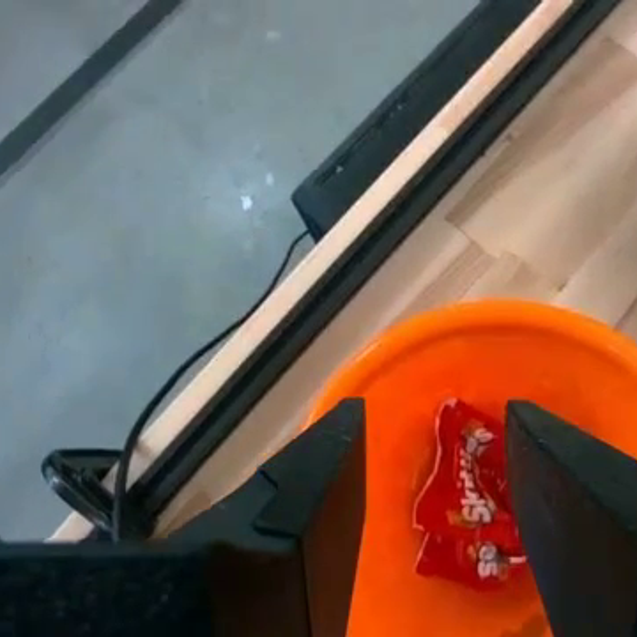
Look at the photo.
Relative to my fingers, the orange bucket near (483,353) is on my right.
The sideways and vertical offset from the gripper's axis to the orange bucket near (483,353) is 32 millimetres right and 43 millimetres down.
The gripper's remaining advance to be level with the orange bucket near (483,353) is 136 millimetres.
